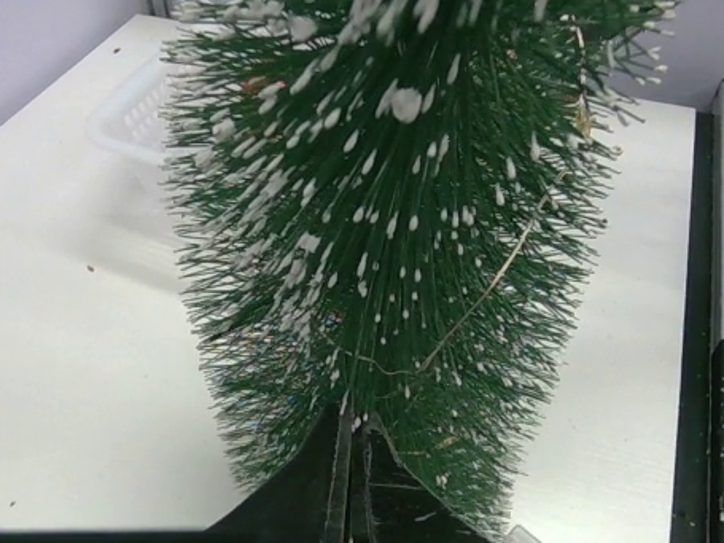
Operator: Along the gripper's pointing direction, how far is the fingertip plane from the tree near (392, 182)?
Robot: 1.7 cm
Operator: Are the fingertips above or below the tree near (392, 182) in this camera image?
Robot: below
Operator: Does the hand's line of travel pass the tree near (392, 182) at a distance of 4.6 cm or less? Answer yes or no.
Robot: no
